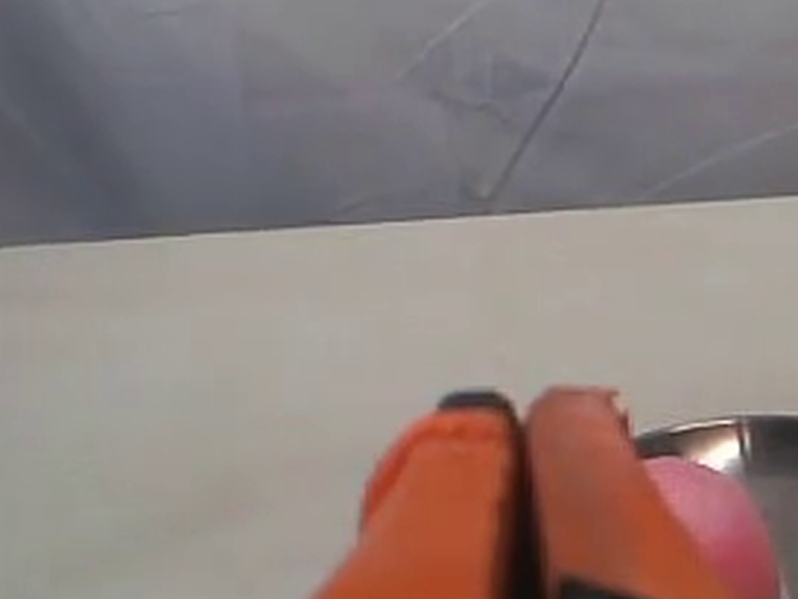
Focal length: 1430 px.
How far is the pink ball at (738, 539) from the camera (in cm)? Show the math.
Real size ~ 5.8 cm
Opposite edges: (681, 461), (780, 598)
Size in pixels = sqrt((780 - 681)**2 + (598 - 461)**2) = 169 px
Distance from the camera = focal length * real size / size in pixels = 1430 * 5.8 / 169 = 49.1 cm
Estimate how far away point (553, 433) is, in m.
0.106
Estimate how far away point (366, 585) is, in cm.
8.5
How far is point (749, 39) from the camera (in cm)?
92.1
